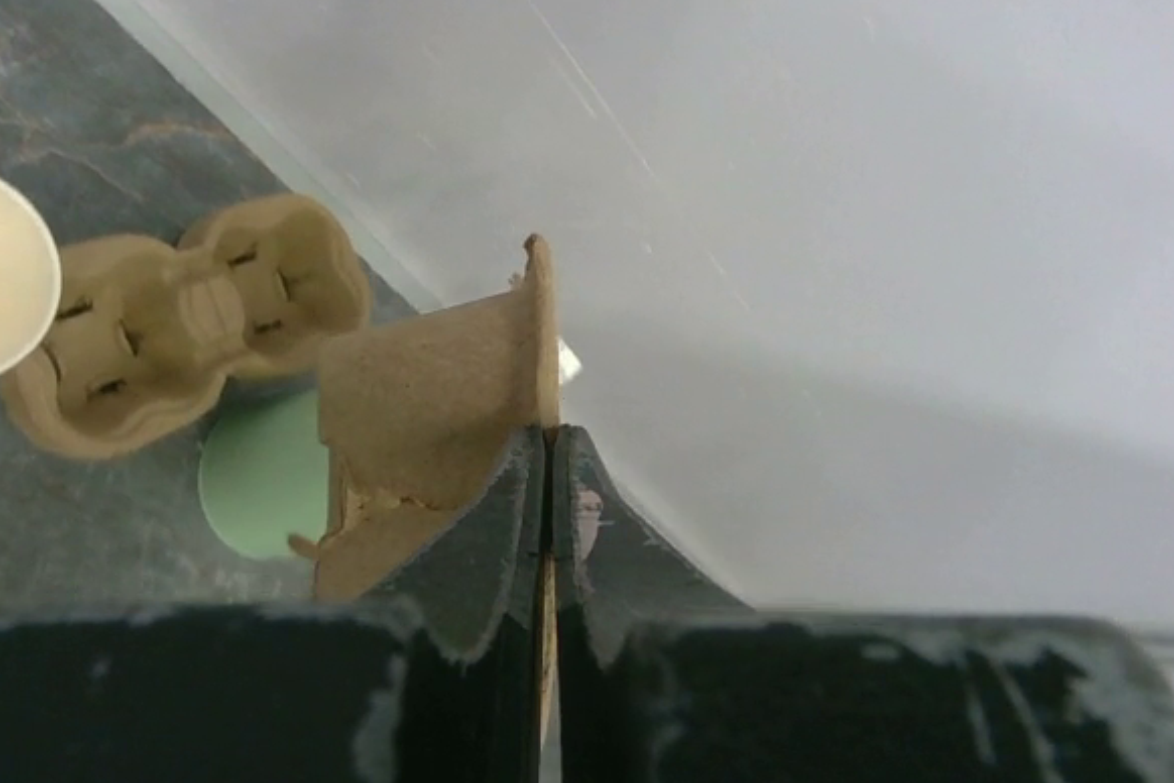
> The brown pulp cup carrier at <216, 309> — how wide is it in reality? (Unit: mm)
98
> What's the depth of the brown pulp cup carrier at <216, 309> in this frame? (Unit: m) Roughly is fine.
0.49
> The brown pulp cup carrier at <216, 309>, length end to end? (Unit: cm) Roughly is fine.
22
